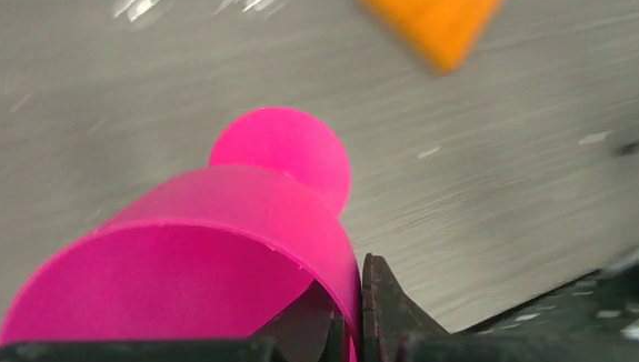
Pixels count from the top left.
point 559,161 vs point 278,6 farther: point 559,161
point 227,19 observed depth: 44.6 centimetres
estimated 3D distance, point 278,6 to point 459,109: 21.3 centimetres
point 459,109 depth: 50.9 centimetres
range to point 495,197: 51.4 centimetres
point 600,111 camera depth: 56.7 centimetres
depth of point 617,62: 58.1 centimetres
